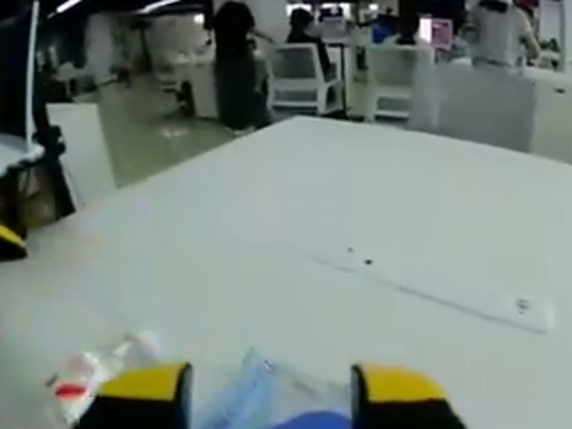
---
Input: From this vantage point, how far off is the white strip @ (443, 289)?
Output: 0.39 meters
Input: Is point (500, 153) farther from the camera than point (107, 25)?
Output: No
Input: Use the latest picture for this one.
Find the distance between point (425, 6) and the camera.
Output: 2.62 meters
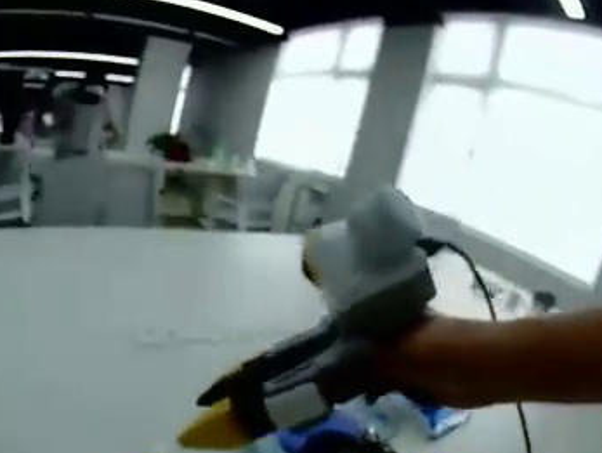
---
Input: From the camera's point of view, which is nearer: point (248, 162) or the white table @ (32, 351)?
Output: The white table @ (32, 351)
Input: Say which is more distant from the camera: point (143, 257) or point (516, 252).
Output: Point (516, 252)
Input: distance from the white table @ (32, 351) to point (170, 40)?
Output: 5.71 meters
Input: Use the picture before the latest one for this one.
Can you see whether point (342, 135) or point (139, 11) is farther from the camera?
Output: Point (139, 11)
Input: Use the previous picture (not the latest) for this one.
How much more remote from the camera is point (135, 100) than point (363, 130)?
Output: 3.82 meters
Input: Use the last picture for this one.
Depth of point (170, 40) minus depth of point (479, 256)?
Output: 2.50 meters
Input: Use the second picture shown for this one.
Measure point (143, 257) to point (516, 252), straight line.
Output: 2.30 meters
